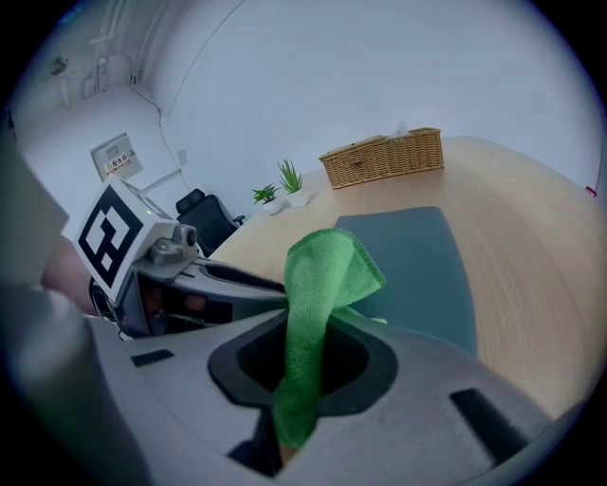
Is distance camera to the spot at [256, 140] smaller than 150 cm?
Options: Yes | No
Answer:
Yes
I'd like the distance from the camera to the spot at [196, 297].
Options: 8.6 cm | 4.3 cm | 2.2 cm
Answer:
8.6 cm
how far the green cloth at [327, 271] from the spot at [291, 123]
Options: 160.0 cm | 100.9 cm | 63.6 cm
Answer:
100.9 cm
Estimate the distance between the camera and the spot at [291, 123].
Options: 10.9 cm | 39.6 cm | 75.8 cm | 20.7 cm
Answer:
75.8 cm
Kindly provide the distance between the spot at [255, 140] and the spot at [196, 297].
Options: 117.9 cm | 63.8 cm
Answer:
117.9 cm
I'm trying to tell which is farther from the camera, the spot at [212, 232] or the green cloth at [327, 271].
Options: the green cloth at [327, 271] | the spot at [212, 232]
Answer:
the spot at [212, 232]
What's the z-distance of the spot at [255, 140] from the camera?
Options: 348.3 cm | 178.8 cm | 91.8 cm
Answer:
91.8 cm
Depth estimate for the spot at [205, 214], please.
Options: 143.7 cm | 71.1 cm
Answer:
143.7 cm
